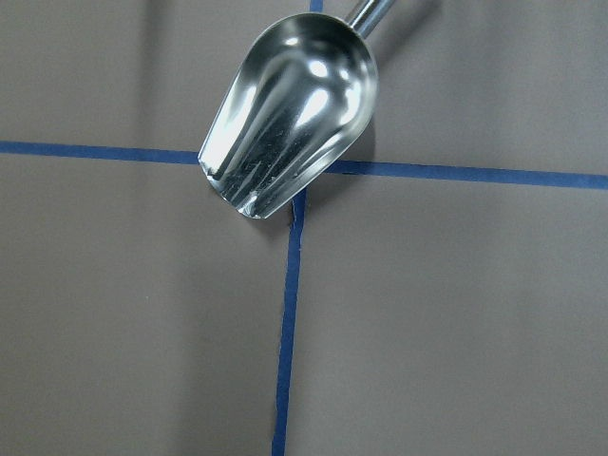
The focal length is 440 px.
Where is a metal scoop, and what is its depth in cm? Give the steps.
Pixel: (295, 114)
Edge pixels: (244, 215), (341, 20)
Size in the image = √((341 − 244)² + (215 − 20)²) = 218 px
True size ≈ 14.9 cm
Depth = focal length × true size ÷ size in the image = 440 × 14.9 ÷ 218 = 30.1 cm
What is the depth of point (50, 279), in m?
0.35
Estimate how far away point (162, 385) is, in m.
0.34
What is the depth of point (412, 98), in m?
0.33
